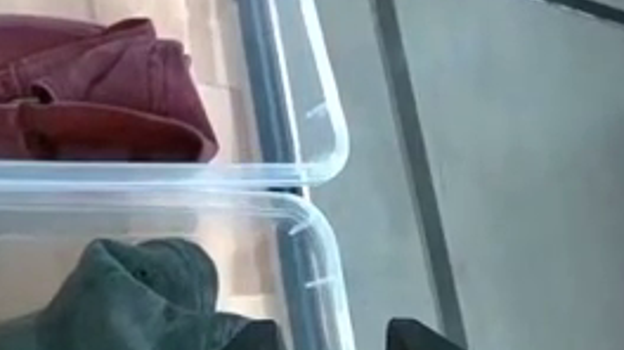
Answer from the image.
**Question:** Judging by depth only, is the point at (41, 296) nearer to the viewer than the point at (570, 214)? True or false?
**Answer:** true

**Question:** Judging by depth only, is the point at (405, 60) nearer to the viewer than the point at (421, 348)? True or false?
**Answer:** false

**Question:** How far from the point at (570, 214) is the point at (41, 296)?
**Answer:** 2.22 m

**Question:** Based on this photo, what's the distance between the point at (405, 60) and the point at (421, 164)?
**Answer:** 0.31 m

